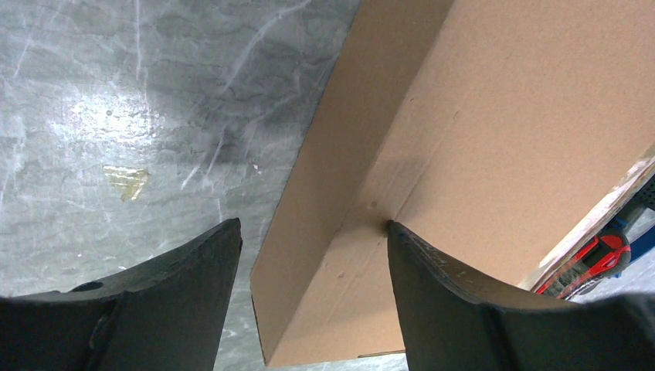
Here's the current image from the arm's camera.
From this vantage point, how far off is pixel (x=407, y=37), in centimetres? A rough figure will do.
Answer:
Around 12 cm.
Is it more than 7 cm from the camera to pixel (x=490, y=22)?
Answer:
Yes
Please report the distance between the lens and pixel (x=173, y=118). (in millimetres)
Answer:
Depth: 152 mm.
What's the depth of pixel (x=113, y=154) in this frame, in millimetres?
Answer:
Close to 152 mm.
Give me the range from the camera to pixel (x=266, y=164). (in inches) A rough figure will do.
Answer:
I'd say 7 in.
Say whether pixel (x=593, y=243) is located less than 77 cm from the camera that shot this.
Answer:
Yes
